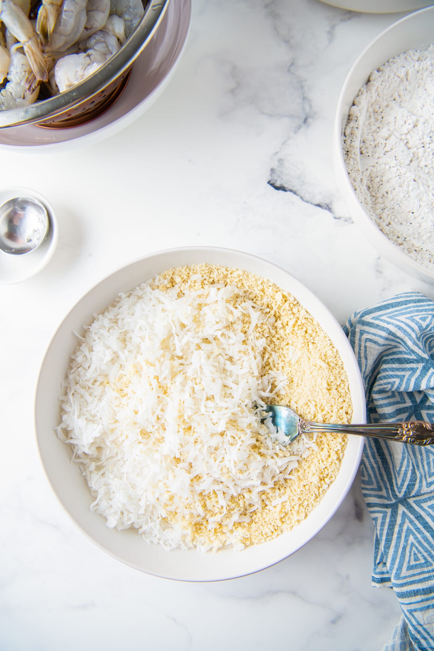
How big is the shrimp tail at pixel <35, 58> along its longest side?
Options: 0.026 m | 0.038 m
0.026 m
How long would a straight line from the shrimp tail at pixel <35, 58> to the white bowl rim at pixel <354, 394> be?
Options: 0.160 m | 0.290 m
0.290 m
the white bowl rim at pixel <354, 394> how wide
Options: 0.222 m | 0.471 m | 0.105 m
0.222 m
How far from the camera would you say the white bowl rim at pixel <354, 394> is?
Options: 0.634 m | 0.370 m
0.370 m
